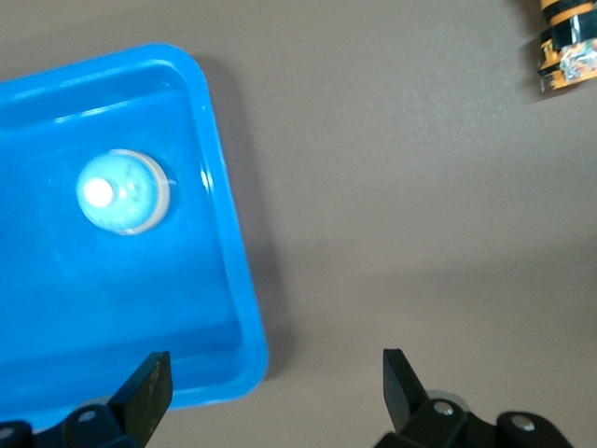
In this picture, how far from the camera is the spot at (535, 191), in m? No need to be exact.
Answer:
0.27
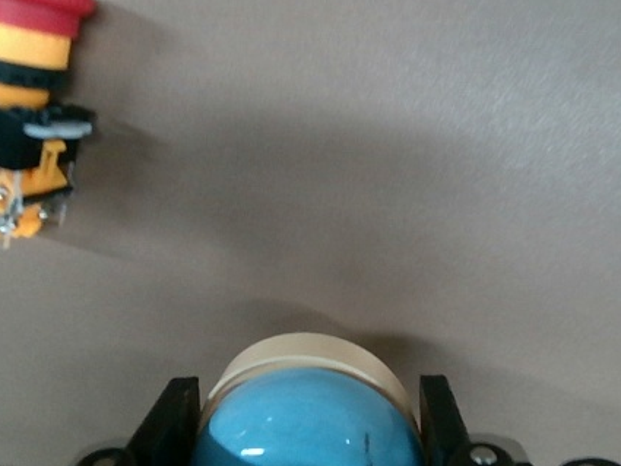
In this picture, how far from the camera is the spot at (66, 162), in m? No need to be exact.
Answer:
0.18
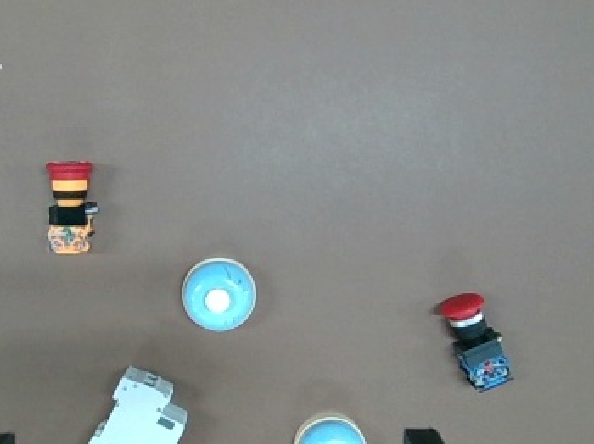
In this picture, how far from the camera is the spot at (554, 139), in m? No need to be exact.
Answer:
0.59
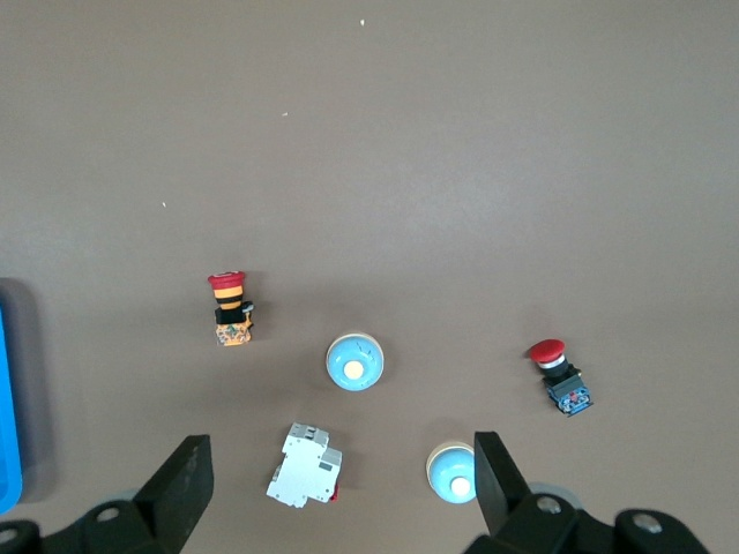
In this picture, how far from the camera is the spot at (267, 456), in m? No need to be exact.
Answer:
0.52
